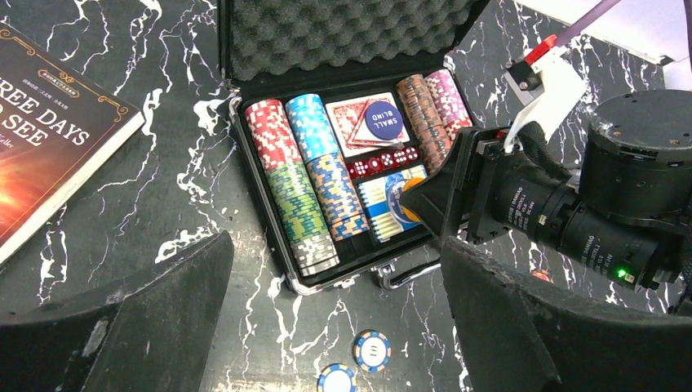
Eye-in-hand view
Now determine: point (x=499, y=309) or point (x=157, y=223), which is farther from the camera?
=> point (x=157, y=223)
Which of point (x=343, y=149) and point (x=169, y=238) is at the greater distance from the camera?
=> point (x=343, y=149)
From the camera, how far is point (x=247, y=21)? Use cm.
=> 29.2
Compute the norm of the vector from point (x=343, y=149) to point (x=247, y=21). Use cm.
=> 15.7
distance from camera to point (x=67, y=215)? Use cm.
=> 30.5
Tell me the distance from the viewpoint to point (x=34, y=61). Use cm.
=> 31.5
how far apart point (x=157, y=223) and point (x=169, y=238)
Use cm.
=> 1.8
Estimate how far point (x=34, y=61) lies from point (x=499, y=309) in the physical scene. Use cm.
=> 41.7
